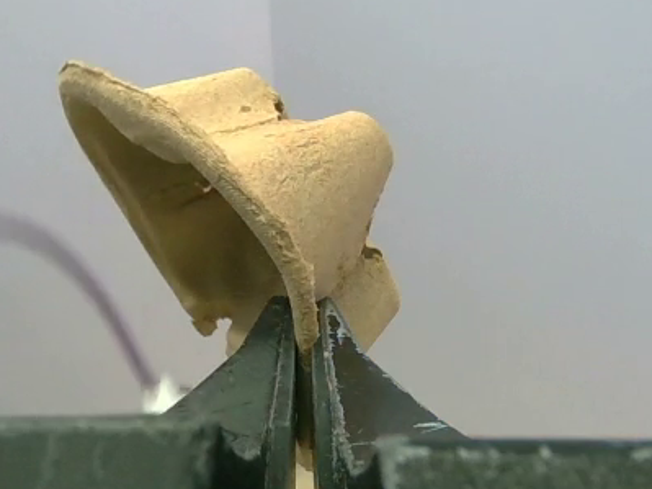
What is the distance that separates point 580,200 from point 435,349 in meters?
0.191

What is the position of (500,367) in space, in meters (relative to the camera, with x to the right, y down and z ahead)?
(0.139, 0.098, 0.517)

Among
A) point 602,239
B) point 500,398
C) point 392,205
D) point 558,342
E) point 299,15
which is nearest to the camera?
point 602,239

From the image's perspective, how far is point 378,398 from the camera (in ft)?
0.286

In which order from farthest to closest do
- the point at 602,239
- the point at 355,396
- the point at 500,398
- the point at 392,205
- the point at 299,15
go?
1. the point at 299,15
2. the point at 392,205
3. the point at 500,398
4. the point at 602,239
5. the point at 355,396

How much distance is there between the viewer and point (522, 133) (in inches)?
18.71

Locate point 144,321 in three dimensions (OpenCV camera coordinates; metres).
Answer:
(-0.175, 0.074, 0.615)

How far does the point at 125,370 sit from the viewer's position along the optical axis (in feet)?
2.014

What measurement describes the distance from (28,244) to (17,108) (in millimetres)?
111

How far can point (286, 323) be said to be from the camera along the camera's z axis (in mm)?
124

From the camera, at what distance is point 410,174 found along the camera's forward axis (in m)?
0.555

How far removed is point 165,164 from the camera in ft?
0.499

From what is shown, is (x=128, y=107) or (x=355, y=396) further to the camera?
(x=128, y=107)

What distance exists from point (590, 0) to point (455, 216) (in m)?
0.185

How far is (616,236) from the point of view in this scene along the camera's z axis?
0.425 meters

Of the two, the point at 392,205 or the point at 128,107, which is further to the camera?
the point at 392,205

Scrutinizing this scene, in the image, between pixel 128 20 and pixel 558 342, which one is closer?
pixel 558 342

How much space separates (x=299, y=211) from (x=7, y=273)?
47.3 centimetres

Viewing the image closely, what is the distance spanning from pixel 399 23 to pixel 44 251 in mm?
356

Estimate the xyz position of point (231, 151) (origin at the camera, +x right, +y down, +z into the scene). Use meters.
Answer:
(-0.017, -0.017, 0.114)

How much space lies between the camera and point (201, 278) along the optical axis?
0.543ft

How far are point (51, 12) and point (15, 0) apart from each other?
2.7cm

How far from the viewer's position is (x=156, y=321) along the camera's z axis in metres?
0.623
